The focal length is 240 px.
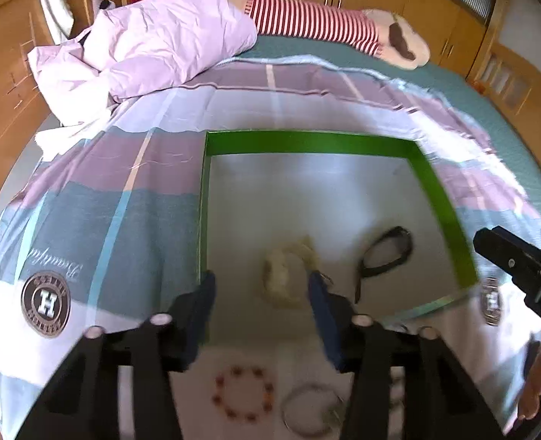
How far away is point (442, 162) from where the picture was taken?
36.6 centimetres

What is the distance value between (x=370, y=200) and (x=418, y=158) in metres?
0.092

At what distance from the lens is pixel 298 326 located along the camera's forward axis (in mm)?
209

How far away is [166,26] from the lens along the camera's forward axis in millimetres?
332

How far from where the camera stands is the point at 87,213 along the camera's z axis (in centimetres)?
23.9

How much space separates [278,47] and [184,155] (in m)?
0.530

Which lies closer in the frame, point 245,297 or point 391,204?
point 245,297

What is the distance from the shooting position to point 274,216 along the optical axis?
0.269 metres

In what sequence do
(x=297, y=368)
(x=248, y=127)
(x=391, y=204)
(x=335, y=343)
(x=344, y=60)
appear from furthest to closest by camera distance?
1. (x=344, y=60)
2. (x=248, y=127)
3. (x=391, y=204)
4. (x=297, y=368)
5. (x=335, y=343)

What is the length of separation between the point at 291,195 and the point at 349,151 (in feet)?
0.301

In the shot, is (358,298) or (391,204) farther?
(391,204)

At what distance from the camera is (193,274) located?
22.5 cm

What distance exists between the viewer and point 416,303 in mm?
224

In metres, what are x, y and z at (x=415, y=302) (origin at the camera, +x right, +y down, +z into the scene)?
(0.170, 0.096, 0.225)

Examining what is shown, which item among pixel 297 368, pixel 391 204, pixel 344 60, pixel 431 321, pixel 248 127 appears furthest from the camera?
pixel 344 60

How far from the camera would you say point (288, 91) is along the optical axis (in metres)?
0.426

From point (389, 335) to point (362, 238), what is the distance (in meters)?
0.209

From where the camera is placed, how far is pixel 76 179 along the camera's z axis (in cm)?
24.9

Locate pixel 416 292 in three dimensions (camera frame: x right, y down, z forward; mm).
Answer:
(174, 86, 231)

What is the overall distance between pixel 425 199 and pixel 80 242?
1.462 feet

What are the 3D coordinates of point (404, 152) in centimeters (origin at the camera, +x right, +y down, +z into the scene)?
(18.8, -9.3, 28.2)

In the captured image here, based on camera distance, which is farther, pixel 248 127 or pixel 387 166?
pixel 248 127

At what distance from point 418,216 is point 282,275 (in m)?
0.217
